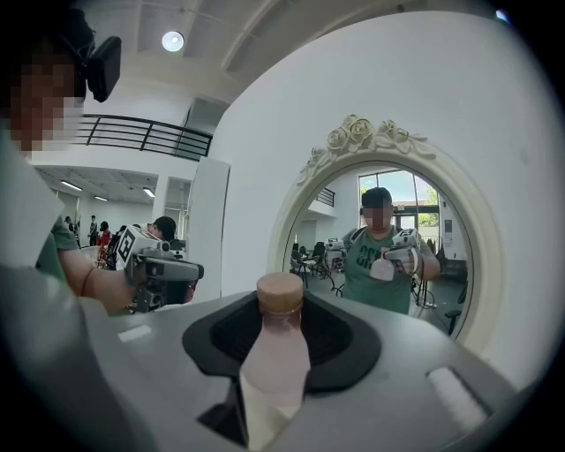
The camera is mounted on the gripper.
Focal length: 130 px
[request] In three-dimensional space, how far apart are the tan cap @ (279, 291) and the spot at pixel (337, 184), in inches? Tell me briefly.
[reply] The real-world distance between the tan cap @ (279, 291) and the spot at pixel (337, 184) is approximately 11.3in.
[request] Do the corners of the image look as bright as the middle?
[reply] No, the corners fade to black, as is common with a wide fisheye lens.
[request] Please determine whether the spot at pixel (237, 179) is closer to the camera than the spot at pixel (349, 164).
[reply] No
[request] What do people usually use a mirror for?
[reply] A mirror is normally used for looking at your own reflection.
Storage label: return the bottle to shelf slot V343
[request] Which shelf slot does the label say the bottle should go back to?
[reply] The bottle should go back to shelf slot V343.
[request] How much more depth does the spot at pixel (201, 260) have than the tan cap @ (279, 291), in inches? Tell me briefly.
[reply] The range offset of the spot at pixel (201, 260) beyond the tan cap @ (279, 291) is 31.9in.
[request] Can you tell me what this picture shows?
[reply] A bottle with a tan cap stands at a dark gripper in a bright white room, where a person in a green shirt holding a device is reflected in an ornate mirror.
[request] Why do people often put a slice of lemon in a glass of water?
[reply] They add it to give the water a fresh, slightly sour flavour.
